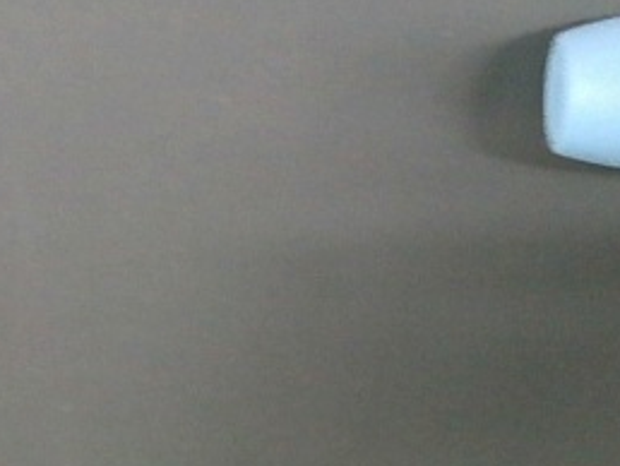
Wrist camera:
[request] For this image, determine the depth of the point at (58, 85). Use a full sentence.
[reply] In camera coordinates, the point at (58, 85) has a depth of 44.7 centimeters.
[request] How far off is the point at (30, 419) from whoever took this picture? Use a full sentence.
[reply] The range from the camera to the point at (30, 419) is 52.7 centimeters.
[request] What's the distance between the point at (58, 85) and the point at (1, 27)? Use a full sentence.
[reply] The straight-line distance between the point at (58, 85) and the point at (1, 27) is 3.9 centimeters.
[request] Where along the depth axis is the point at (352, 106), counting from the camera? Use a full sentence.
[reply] The scene depth at the point at (352, 106) is 45.7 centimeters.
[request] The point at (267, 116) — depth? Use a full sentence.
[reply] The point at (267, 116) lies at roughly 45.7 centimeters from the camera.
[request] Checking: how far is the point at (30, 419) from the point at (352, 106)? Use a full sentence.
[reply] As the crow flies, the point at (30, 419) to the point at (352, 106) is 25.9 centimeters.
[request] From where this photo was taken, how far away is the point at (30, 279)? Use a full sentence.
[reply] The camera is separated from the point at (30, 279) by 49.0 centimeters.
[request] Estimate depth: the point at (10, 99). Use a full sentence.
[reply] In this image, the depth of the point at (10, 99) is roughly 44.9 centimeters.
